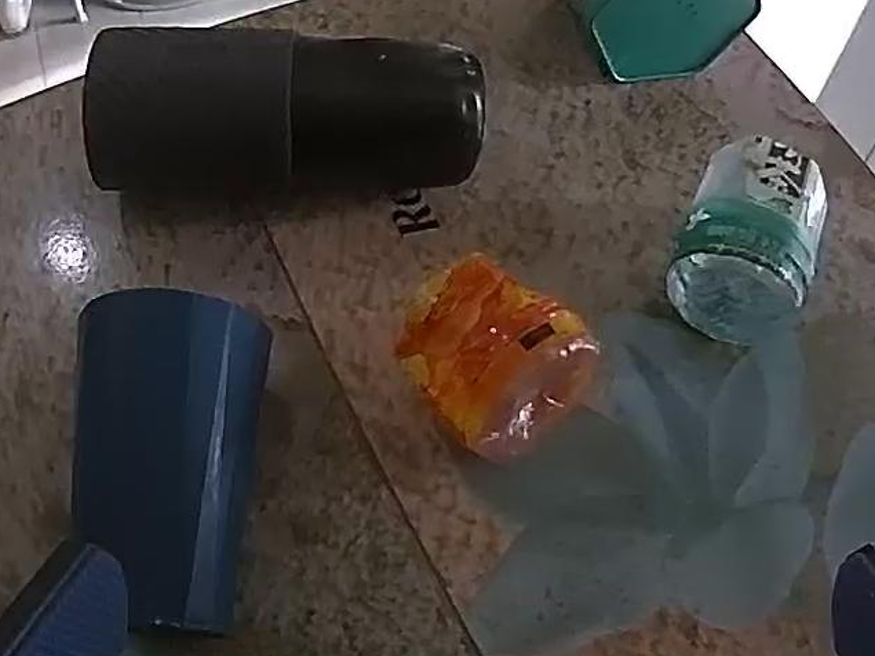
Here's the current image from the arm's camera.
<question>Suppose the orange jar and the black flask switched positions. On which side of the orange jar would the black flask then be, right or left?</question>
<answer>right</answer>
<question>Is the dark blue cup neither left of the centre nor in the exact middle of the photo?</question>
<answer>no</answer>
<question>After turning the picture upside down, would the orange jar end up nearer the bottom edge than the black flask?</question>
<answer>no</answer>
<question>If the photo were mistakenly rotated 180 degrees and then flipped left-to-right, which side of centre would the black flask be on, right or left?</question>
<answer>left</answer>
<question>Which way in the image would the orange jar need to slide to cover the dark blue cup, left or right?</question>
<answer>left</answer>
